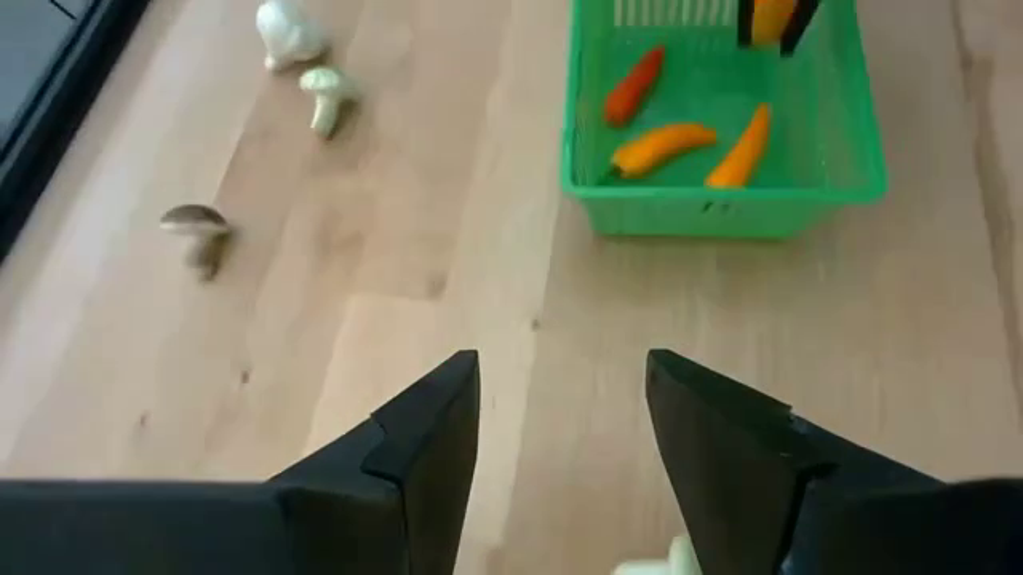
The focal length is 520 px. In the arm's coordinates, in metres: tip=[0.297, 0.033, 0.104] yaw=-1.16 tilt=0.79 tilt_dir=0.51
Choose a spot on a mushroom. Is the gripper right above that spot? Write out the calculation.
Mushroom: at (325, 82)
Spot straight below the gripper: (569, 455)
Gap right in the image ≈ -0.119 m
Gap up in the image ≈ 0.186 m
Image right, in the arm's axes = (cos(yaw), sin(yaw)) = (cos(-1.16), sin(-1.16)) = (0.399, -0.917)
Image up, in the arm's axes = (-sin(yaw), cos(yaw)) = (0.917, 0.399)
Move = gap right × image right + gap up × image up = -0.119 × (0.399, -0.917) + 0.186 × (0.917, 0.399) = (0.123, 0.183) m
New position = tip + move = (0.297, 0.033) + (0.123, 0.183) = (0.420, 0.216) m
Length of the move = √(0.123² + 0.183²) = 0.220 m
Lined up (within 0.02 m)? 0.220 ≥ 0.02, so no
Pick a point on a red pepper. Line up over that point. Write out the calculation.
Red pepper: at (627, 96)
Spot straight below the gripper: (569, 455)
Gap right in the image ≈ 0.037 m
Gap up in the image ≈ 0.169 m
Image right, in the arm's axes = (cos(yaw), sin(yaw)) = (cos(-1.16), sin(-1.16)) = (0.399, -0.917)
Image up, in the arm's axes = (-sin(yaw), cos(yaw)) = (0.917, 0.399)
Move = gap right × image right + gap up × image up = 0.037 × (0.399, -0.917) + 0.169 × (0.917, 0.399) = (0.170, 0.034) m
New position = tip + move = (0.297, 0.033) + (0.170, 0.034) = (0.467, 0.067) m
Length of the move = √(0.170² + 0.034²) = 0.173 m
Already lined up (within 0.02 m)? 0.173 ≥ 0.02, so no
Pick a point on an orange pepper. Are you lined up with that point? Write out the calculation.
Orange pepper: at (673, 138)
Spot straight below the gripper: (569, 455)
Gap right in the image ≈ 0.057 m
Gap up in the image ≈ 0.142 m
Image right, in the arm's axes = (cos(yaw), sin(yaw)) = (cos(-1.16), sin(-1.16)) = (0.399, -0.917)
Image up, in the arm's axes = (-sin(yaw), cos(yaw)) = (0.917, 0.399)
Move = gap right × image right + gap up × image up = 0.057 × (0.399, -0.917) + 0.142 × (0.917, 0.399) = (0.153, 0.004) m
New position = tip + move = (0.297, 0.033) + (0.153, 0.004) = (0.450, 0.037) m
Length of the move = √(0.153² + 0.004²) = 0.153 m
Lined up (within 0.02 m)? 0.153 ≥ 0.02, so no
